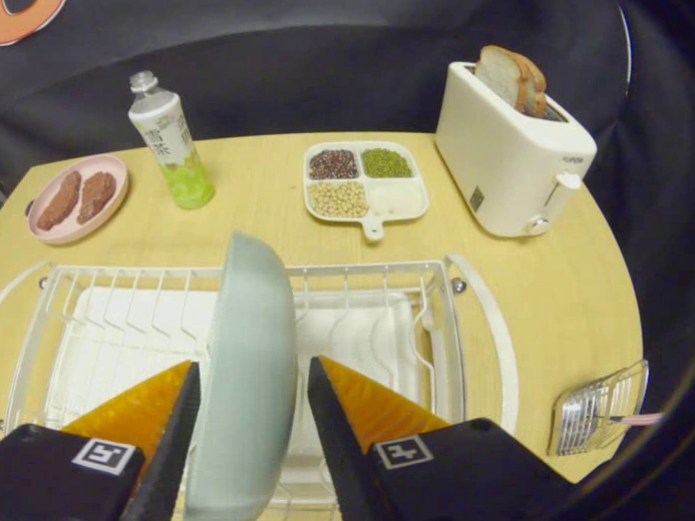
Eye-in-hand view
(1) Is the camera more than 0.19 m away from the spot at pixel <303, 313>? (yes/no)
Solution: Yes.
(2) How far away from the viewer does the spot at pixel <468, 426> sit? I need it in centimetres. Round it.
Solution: 8
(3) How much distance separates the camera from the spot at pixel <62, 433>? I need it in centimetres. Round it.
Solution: 5
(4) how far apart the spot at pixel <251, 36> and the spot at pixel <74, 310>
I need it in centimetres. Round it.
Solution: 55
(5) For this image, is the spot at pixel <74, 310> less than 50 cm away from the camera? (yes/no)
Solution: Yes.
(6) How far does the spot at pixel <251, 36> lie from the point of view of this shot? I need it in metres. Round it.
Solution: 0.40
